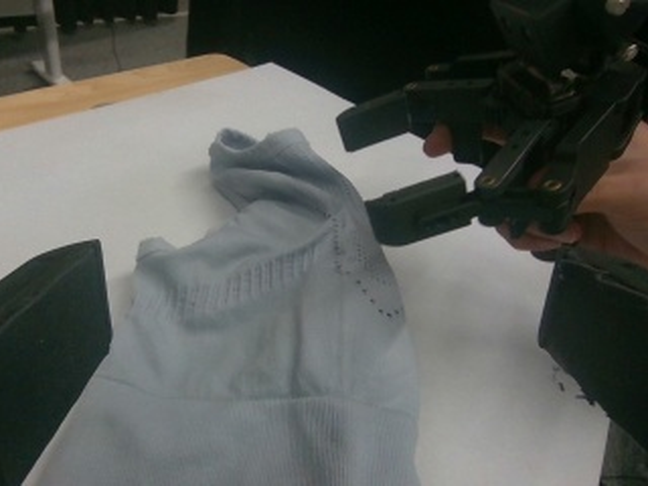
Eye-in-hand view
camera range to the surface at (140,189) ... 349 millimetres
camera range to the surface at (606,152) ... 194 millimetres
the surface at (274,408) vs the surface at (274,146) farther ... The surface at (274,146)
d_depth(the surface at (349,268), the surface at (563,209)) ... 64 millimetres
